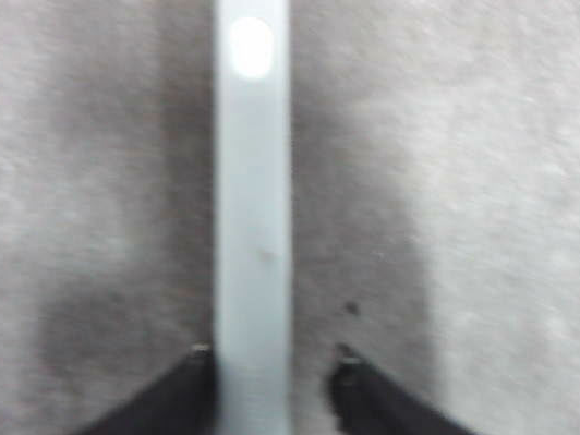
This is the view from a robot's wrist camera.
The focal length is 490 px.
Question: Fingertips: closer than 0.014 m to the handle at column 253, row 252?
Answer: nope

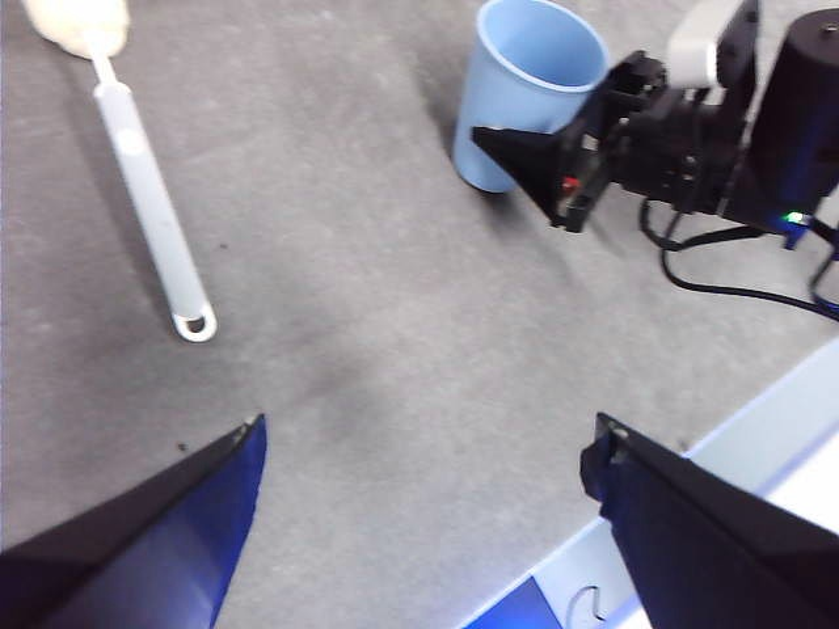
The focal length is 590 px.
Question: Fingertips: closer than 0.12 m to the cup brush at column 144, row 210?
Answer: nope

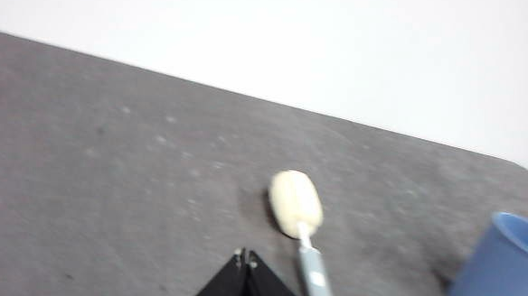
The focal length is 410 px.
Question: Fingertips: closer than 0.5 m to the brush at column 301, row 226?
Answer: yep

